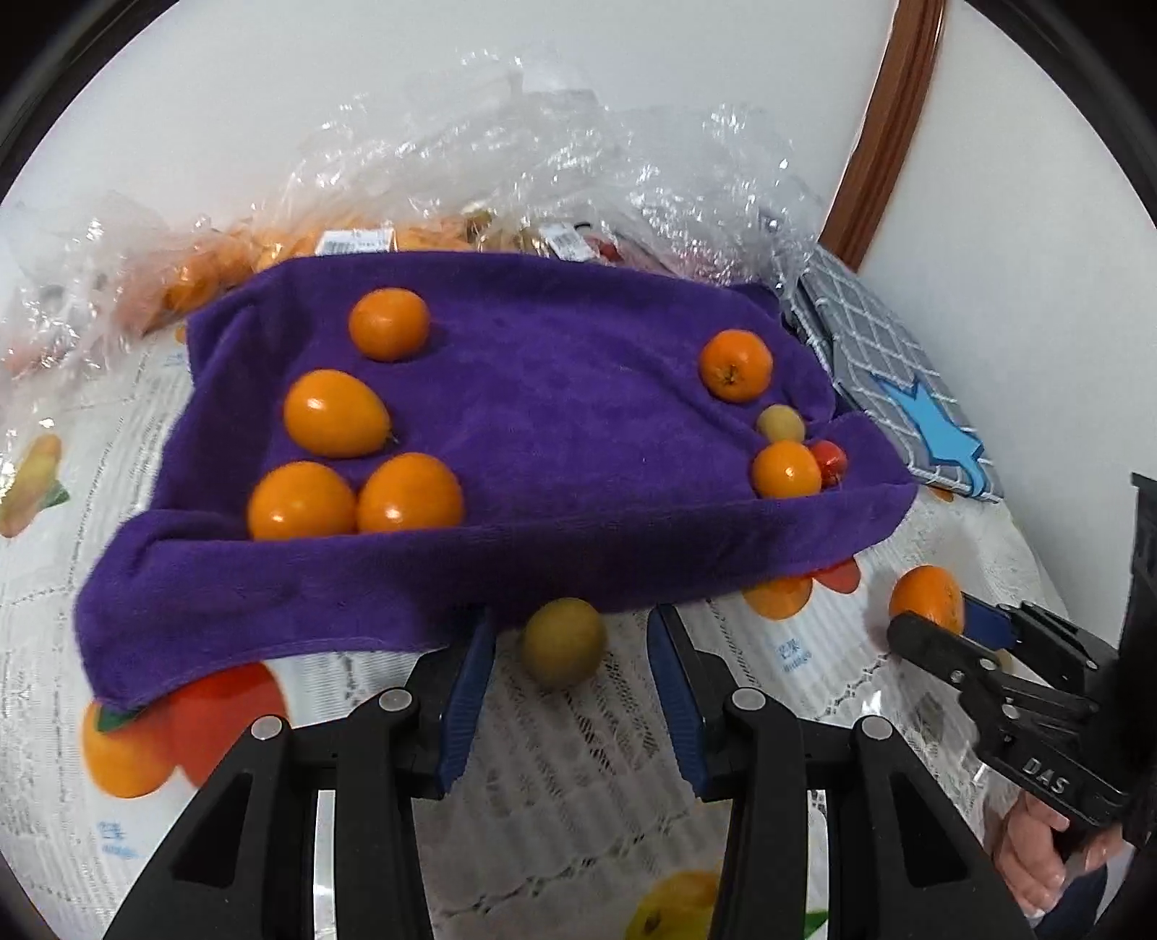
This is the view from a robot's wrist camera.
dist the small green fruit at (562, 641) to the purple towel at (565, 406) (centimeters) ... 12.2
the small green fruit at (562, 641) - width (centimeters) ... 2.6
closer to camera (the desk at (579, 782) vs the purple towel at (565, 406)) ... desk
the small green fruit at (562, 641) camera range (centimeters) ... 11.3
